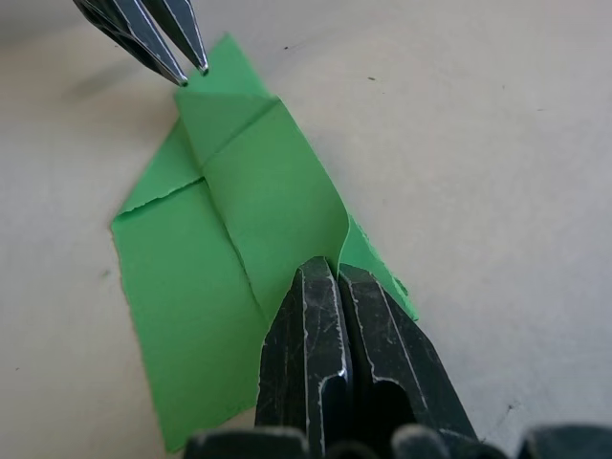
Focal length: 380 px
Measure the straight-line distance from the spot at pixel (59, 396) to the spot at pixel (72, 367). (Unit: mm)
7 millimetres.
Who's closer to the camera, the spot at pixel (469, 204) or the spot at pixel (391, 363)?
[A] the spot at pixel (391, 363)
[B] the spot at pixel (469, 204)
A
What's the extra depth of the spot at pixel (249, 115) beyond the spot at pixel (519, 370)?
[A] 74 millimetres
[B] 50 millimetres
B
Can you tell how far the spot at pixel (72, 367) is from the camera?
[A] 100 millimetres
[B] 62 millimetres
A
